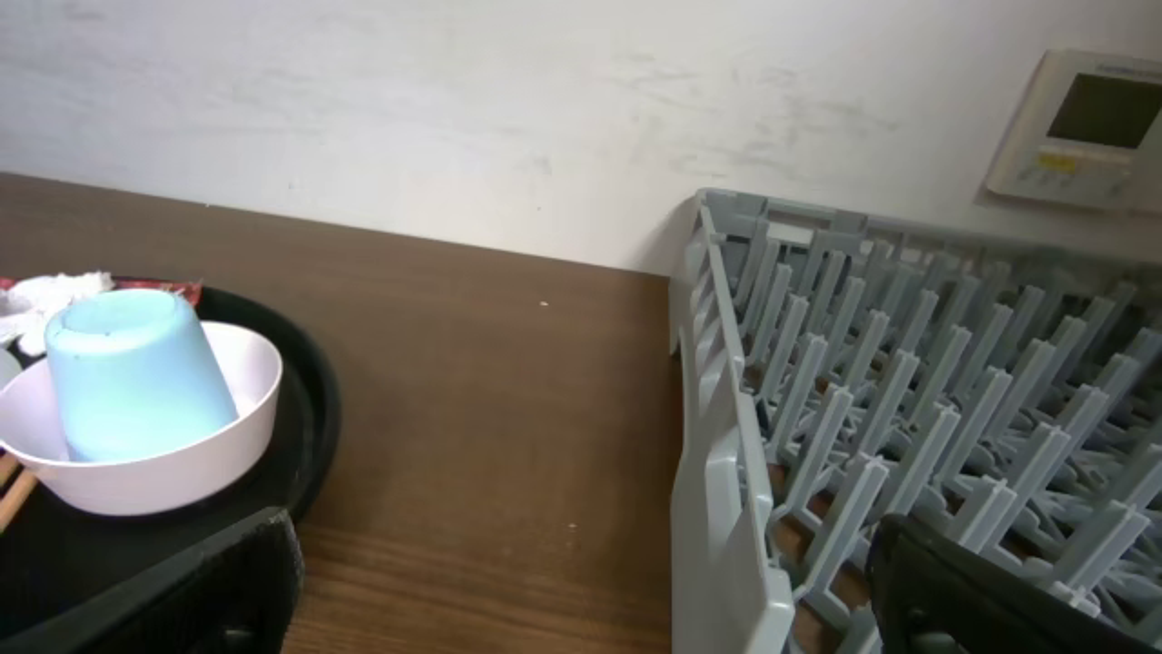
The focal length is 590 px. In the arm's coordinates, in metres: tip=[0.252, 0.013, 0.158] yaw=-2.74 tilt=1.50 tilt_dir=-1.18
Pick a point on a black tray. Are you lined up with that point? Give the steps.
Black tray: at (75, 553)
Going straight down, the gripper lands: below the picture
Gap right in the picture ≈ -0.210 m
Gap up in the picture ≈ 0.114 m
Picture right, in the arm's axes = (cos(yaw), sin(yaw)) = (cos(-2.74), sin(-2.74)) = (-0.920, -0.391)
Picture up, in the arm's axes = (-sin(yaw), cos(yaw)) = (0.391, -0.920)
Move = gap right × picture right + gap up × picture up = -0.210 × (-0.920, -0.391) + 0.114 × (0.391, -0.920) = (0.238, -0.023) m
New position = tip + move = (0.252, 0.013) + (0.238, -0.023) = (0.490, -0.010) m
Distance to move = √(0.238² + (-0.023)²) = 0.239 m
Lined up (within 0.02 m)? 0.239 ≥ 0.02, so no
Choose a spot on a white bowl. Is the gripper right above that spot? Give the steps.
White bowl: at (164, 482)
Going straight down, the gripper lands: below the picture
Gap right in the picture ≈ -0.179 m
Gap up in the picture ≈ 0.137 m
Picture right, in the arm's axes = (cos(yaw), sin(yaw)) = (cos(-2.74), sin(-2.74)) = (-0.920, -0.391)
Picture up, in the arm's axes = (-sin(yaw), cos(yaw)) = (0.391, -0.920)
Move = gap right × picture right + gap up × picture up = -0.179 × (-0.920, -0.391) + 0.137 × (0.391, -0.920) = (0.218, -0.056) m
New position = tip + move = (0.252, 0.013) + (0.218, -0.056) = (0.470, -0.043) m
Distance to move = √(0.218² + (-0.056)²) = 0.225 m
Lined up (within 0.02 m)? 0.225 ≥ 0.02, so no
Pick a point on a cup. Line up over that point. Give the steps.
Cup: at (138, 382)
Going straight down, the gripper lands: below the picture
Gap right in the picture ≈ -0.189 m
Gap up in the picture ≈ 0.151 m
Picture right, in the arm's axes = (cos(yaw), sin(yaw)) = (cos(-2.74), sin(-2.74)) = (-0.920, -0.391)
Picture up, in the arm's axes = (-sin(yaw), cos(yaw)) = (0.391, -0.920)
Move = gap right × picture right + gap up × picture up = -0.189 × (-0.920, -0.391) + 0.151 × (0.391, -0.920) = (0.233, -0.065) m
New position = tip + move = (0.252, 0.013) + (0.233, -0.065) = (0.485, -0.052) m
Distance to move = √(0.233² + (-0.065)²) = 0.242 m
Lined up already (within 0.02 m)? 0.242 ≥ 0.02, so no
